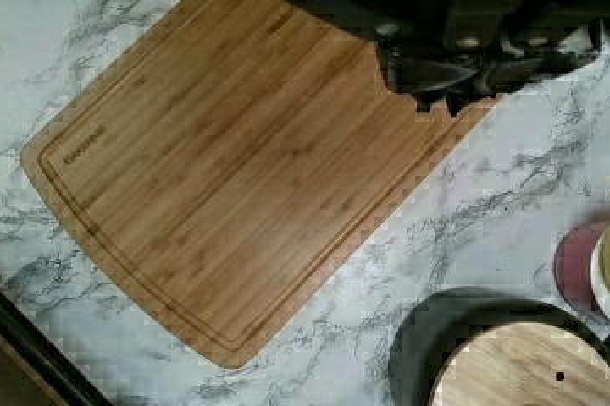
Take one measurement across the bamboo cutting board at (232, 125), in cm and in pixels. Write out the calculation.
Actual span ≈ 29.2 cm
Edge pixels: (142, 39), (356, 244)
Span in the image = √((356 - 142)² + (244 - 39)²) = 296 px
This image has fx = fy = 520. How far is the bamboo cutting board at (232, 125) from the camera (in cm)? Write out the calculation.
Distance from the camera = focal length × actual span / span in the image = 520 × 29.2 / 296 = 51.3 cm
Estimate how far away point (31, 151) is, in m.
0.500
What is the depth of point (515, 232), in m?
0.531
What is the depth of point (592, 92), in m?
0.554
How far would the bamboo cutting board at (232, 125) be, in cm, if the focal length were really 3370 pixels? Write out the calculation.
Distance from the camera = focal length × actual span / span in the image = 3370 × 29.2 / 296 = 332.4 cm
